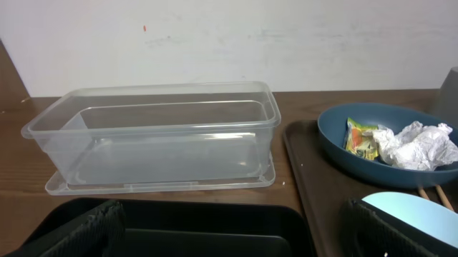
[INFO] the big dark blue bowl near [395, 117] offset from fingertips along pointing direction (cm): 30.2
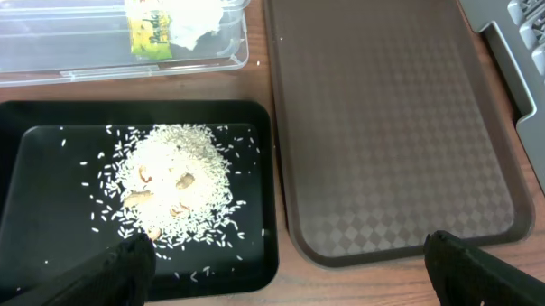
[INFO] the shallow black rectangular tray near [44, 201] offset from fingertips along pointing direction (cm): 16.0
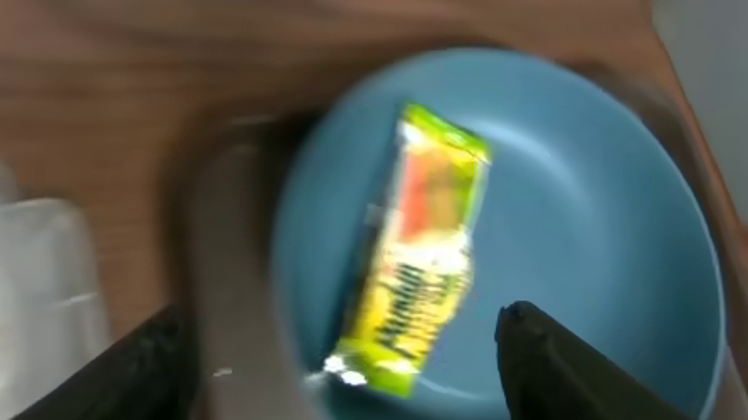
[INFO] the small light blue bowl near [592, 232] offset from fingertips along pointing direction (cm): 15.1
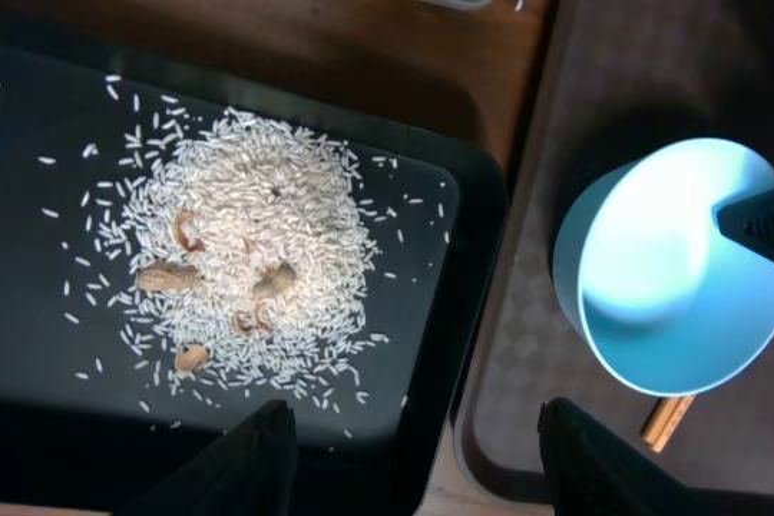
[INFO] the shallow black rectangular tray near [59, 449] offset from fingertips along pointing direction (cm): 8.1
